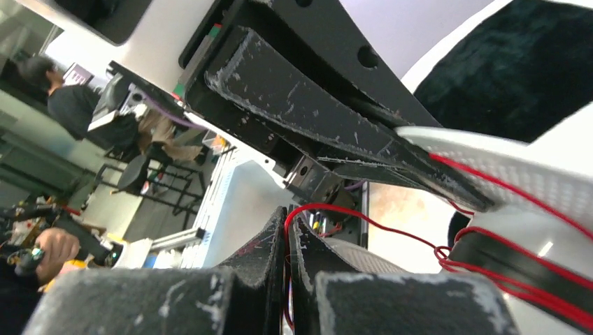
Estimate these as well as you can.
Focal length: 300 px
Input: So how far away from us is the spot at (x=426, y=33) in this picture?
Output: The depth is 58.0 centimeters.
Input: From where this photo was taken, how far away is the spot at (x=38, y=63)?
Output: That's 234.8 centimeters.
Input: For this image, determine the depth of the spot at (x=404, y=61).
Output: It's 63.6 centimeters away.
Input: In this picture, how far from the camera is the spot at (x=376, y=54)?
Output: The spot at (x=376, y=54) sits about 11.1 centimeters away.
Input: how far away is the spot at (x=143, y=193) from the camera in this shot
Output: 245.2 centimeters.
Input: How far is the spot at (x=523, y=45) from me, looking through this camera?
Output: It's 27.7 centimeters away.
